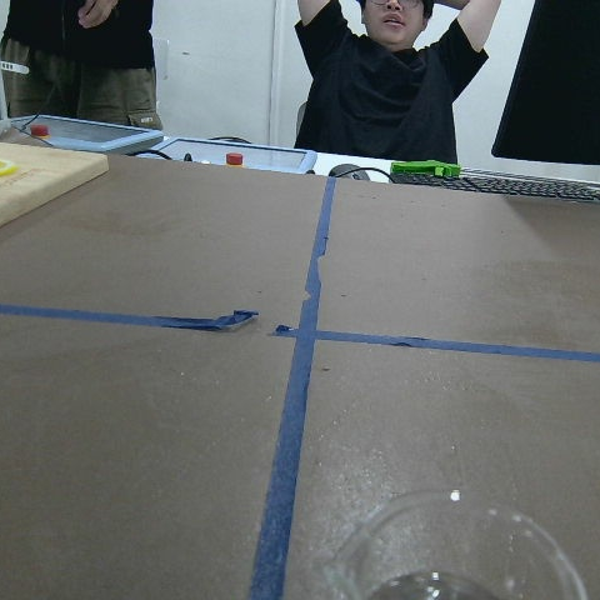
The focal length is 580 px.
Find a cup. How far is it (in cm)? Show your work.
Position in the image: (448, 544)
Opposite edges: (343, 545), (558, 545)
Span in pixels = 558 - 343 = 215 px
Physical span ≈ 7.9 cm
Distance from the camera = focal length × physical span / span in pixels = 580 × 7.9 / 215 = 21.3 cm
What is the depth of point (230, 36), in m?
2.348
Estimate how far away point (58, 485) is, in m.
0.211
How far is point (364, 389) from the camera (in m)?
0.291
